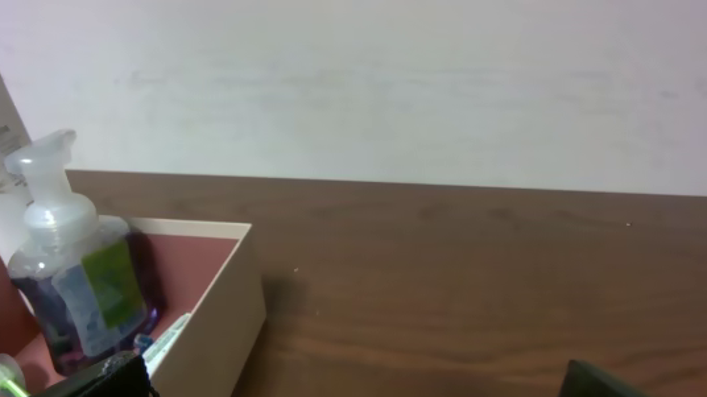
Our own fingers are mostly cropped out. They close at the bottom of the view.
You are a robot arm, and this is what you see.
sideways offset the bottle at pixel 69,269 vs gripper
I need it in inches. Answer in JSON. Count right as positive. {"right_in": -7}
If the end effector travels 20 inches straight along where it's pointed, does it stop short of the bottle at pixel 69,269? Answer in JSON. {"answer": false}
